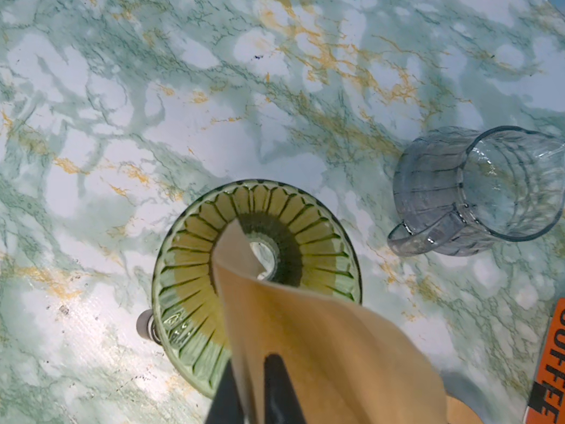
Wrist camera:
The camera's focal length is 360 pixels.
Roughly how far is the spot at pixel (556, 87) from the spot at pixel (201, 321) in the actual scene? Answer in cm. 40.5 centimeters
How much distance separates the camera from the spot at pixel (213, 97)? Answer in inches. 13.6 inches
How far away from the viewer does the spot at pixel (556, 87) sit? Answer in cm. 37.3 centimeters
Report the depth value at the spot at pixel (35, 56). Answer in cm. 33.3 centimeters
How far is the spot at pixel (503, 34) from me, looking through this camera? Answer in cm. 37.0 centimeters
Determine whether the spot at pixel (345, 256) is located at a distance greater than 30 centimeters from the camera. No
